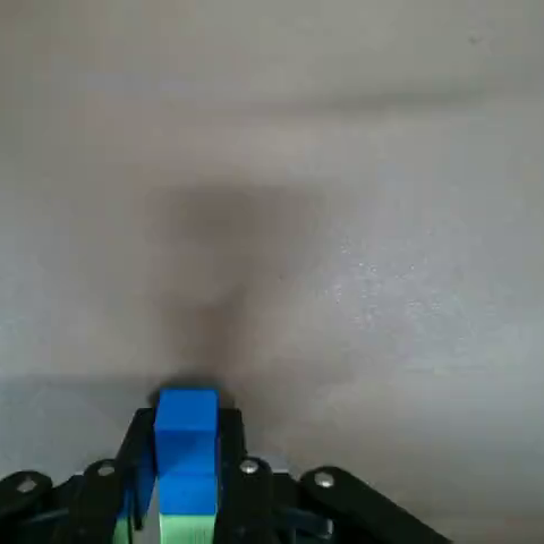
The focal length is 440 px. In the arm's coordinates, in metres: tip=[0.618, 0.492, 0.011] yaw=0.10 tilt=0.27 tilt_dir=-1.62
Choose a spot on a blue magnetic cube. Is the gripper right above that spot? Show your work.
Blue magnetic cube: pixel (187, 415)
Where the gripper would land: (191, 427)
Gap right in the image ~ 0.001 m
Gap up in the image ~ 0.016 m
Image right, in the arm's axes = (cos(yaw), sin(yaw)) = (cos(0.10), sin(0.10)) = (0.995, 0.100)
Image up, in the arm's axes = (-sin(yaw), cos(yaw)) = (-0.100, 0.995)
Move = gap right * image right + gap up * image up = 0.001 * (0.995, 0.100) + 0.016 * (-0.100, 0.995) = (-0.001, 0.016) m
Goal = tip + move = (0.618, 0.492) + (-0.001, 0.016) = (0.617, 0.508) m
Length of the move = sqrt((-0.001)**2 + 0.016**2) = 0.016 m
Lined up (within 0.02 m)? 0.016 < 0.02, so yes
